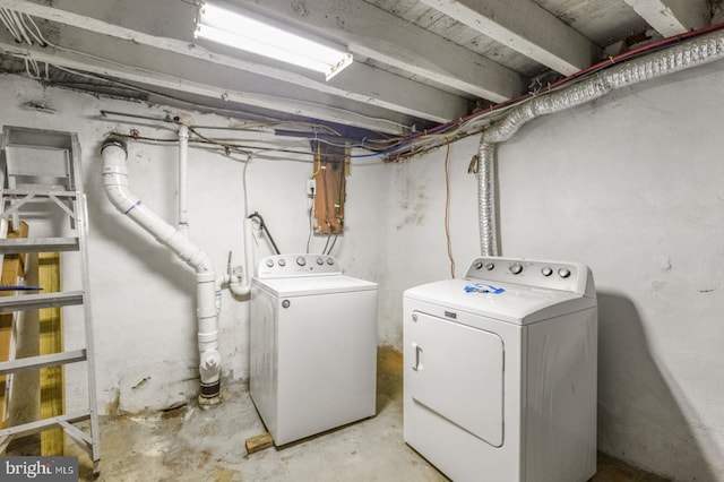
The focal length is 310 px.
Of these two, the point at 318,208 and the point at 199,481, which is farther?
the point at 318,208

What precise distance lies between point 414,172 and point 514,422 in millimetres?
2127

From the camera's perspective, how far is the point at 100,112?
1.99 meters

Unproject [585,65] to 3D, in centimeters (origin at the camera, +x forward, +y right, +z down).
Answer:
(166, 118, -93)

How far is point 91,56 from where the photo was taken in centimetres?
156

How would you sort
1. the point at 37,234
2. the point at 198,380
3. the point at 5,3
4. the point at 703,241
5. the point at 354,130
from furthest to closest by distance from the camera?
the point at 354,130 > the point at 198,380 > the point at 37,234 > the point at 703,241 > the point at 5,3

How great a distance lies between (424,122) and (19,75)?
107 inches

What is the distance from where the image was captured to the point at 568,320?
1.40 meters

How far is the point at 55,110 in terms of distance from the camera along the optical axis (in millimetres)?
1891

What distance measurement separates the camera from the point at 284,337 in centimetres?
177

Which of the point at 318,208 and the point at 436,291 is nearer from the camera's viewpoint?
the point at 436,291

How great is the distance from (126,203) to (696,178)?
298cm

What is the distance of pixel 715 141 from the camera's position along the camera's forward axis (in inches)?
53.9

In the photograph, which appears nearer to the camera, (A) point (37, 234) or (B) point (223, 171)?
(A) point (37, 234)

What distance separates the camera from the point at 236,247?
244cm

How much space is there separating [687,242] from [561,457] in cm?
114

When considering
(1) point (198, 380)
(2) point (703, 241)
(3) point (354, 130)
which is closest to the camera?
(2) point (703, 241)

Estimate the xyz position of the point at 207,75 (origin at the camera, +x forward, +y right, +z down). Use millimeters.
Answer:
(1865, -923, -990)

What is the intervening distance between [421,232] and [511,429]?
1753mm

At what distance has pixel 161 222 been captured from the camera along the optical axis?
78.2 inches

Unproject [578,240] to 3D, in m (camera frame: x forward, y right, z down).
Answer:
(1.80, 1.25, 0.00)

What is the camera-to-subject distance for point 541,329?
1298mm

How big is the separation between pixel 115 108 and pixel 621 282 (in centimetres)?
318
